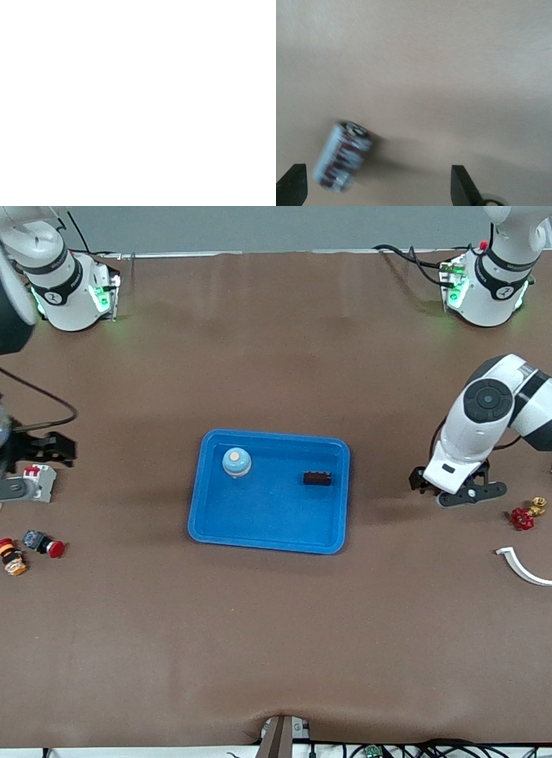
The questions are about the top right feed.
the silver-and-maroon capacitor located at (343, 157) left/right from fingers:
3 cm left
